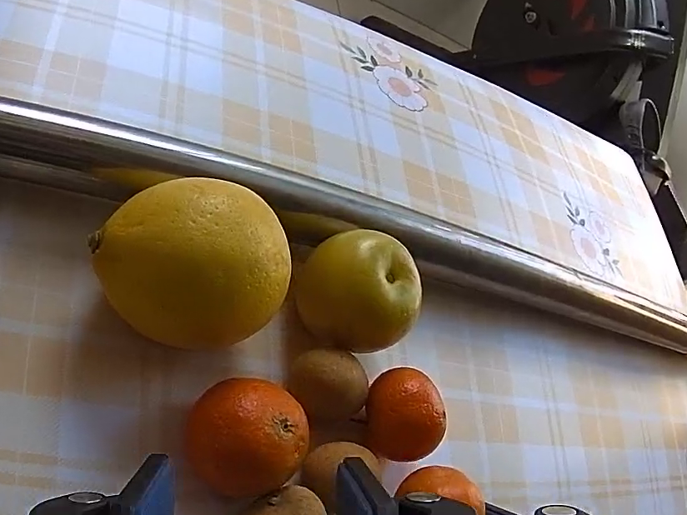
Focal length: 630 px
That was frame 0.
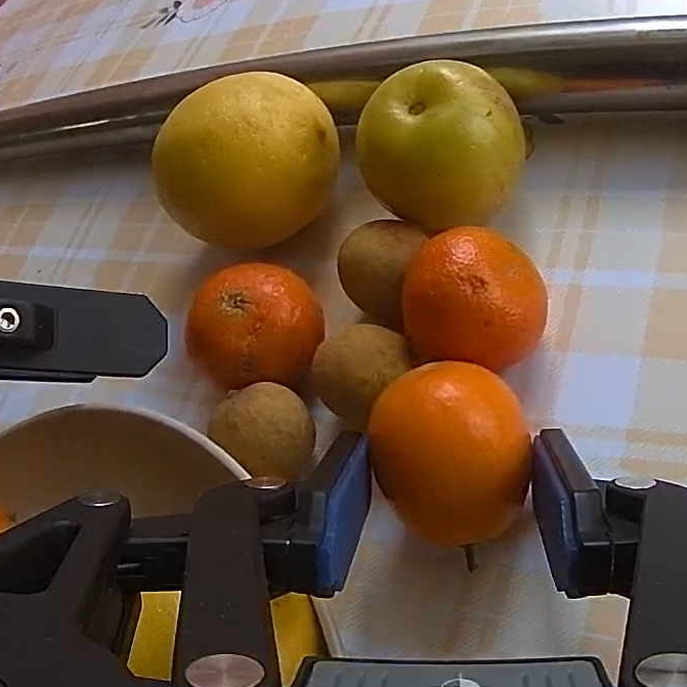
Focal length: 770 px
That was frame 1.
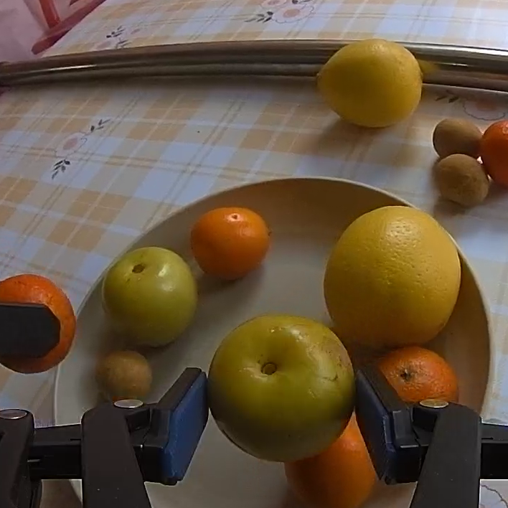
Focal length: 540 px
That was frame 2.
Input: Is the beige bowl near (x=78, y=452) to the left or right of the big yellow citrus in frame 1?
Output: left
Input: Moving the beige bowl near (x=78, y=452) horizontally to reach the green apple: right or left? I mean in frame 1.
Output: right
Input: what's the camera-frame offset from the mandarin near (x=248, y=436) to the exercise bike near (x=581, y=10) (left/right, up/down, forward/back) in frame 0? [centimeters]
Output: right by 63.6, up by 63.8, forward by 78.7
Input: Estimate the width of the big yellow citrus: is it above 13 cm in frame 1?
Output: no
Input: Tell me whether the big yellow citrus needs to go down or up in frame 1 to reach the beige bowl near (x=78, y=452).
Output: down
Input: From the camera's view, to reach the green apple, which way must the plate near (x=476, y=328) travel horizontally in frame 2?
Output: left
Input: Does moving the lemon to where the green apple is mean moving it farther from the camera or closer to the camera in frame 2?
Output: closer
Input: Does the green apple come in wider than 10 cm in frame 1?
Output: no
